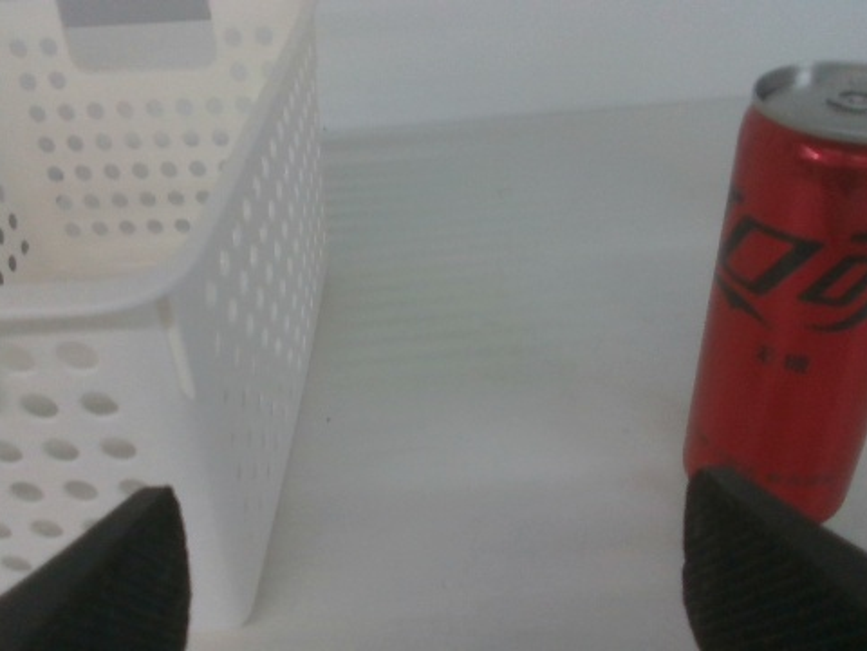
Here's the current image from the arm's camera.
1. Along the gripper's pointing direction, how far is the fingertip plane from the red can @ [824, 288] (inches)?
The axial distance from the jaws to the red can @ [824, 288] is 4.2 inches.
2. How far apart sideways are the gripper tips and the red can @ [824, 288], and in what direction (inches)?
Measured sideways from the fingers, the position of the red can @ [824, 288] is 4.1 inches right.
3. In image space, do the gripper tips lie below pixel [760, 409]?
Yes.
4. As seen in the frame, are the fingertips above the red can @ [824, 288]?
No.
